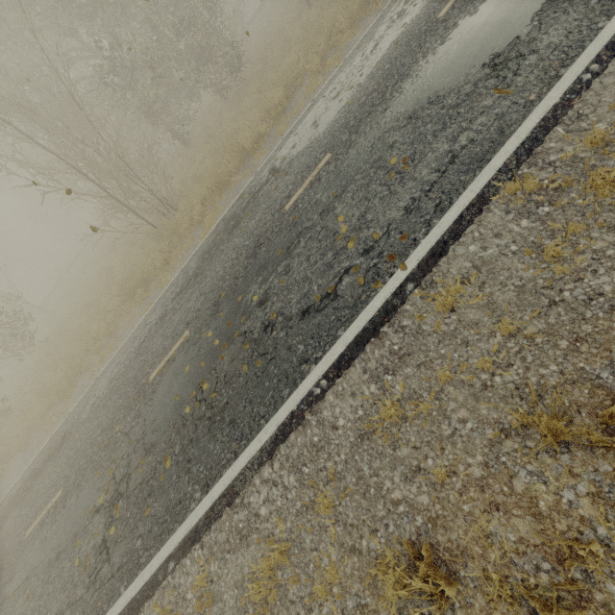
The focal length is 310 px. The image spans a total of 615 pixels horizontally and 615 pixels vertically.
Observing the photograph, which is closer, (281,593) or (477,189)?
(281,593)

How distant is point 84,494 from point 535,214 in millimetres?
9319

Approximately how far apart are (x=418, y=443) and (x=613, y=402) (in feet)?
5.05

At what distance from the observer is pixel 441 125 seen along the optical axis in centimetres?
473

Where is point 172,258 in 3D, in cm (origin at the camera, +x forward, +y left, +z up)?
(1128, 495, 178)

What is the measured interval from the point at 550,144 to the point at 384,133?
9.07ft

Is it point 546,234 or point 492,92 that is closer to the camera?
point 546,234

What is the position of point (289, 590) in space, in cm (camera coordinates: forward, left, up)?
(317, 18, -291)

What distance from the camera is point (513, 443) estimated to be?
256cm

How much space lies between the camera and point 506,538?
2.33m

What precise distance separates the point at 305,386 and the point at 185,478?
2506 mm

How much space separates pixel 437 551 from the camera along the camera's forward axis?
2553 millimetres

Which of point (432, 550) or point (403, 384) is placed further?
point (403, 384)

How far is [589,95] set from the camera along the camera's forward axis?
11.7 ft

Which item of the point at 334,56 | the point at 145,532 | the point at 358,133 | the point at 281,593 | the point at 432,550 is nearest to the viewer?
the point at 432,550

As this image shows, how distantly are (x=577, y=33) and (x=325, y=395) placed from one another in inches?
223

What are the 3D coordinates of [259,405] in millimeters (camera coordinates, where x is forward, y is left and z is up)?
(4465, 691, -1430)

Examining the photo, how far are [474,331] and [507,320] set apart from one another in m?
0.34

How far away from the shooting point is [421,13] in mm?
6961

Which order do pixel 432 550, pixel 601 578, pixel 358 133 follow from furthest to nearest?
pixel 358 133, pixel 432 550, pixel 601 578

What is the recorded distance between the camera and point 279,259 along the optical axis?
19.3ft

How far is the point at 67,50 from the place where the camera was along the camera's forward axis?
16484 mm

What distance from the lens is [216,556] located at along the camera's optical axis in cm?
392
